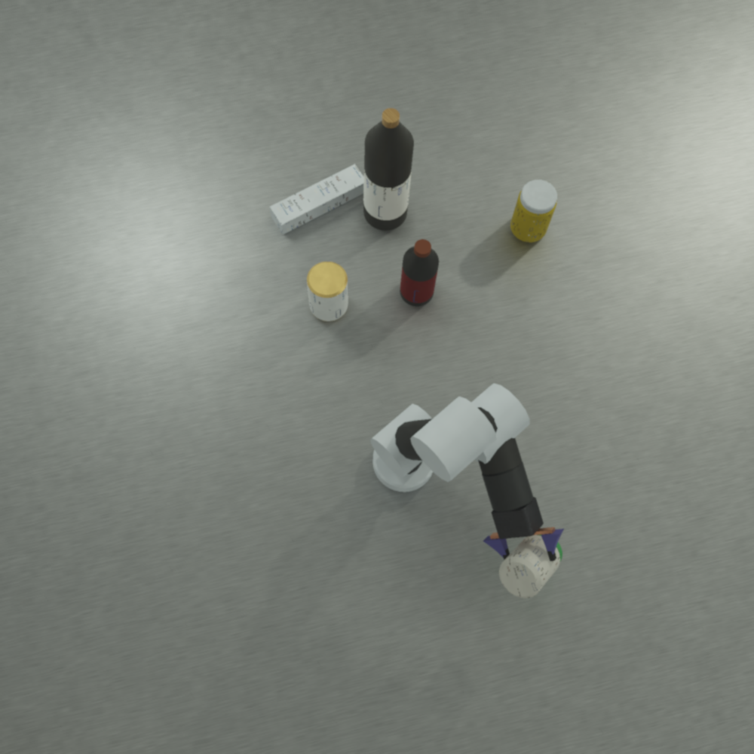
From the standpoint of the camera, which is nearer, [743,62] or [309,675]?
[309,675]

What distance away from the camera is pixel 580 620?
1607 mm

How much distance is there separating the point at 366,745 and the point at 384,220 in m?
0.956

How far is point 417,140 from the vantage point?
195.1cm

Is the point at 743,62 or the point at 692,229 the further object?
the point at 743,62

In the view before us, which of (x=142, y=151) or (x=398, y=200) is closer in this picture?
(x=398, y=200)

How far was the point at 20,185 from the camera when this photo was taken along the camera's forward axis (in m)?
1.891

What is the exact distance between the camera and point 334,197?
1854mm

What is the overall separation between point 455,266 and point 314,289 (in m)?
0.311

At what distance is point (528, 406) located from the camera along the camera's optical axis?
5.725 ft

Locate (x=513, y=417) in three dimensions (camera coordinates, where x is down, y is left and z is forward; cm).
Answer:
(6.0, -20.4, 140.3)

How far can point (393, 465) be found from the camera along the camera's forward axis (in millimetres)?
1567

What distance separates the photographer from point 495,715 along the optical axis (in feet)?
5.081

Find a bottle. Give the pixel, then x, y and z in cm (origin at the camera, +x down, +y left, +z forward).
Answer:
[418, 274], at (-18.5, -7.5, 169.6)

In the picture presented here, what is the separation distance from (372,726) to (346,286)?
0.758 meters

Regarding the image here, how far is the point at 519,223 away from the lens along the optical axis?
1820 millimetres

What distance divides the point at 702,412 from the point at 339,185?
2.690ft

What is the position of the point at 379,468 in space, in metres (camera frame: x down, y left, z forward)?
(0.162, -0.005, 1.660)
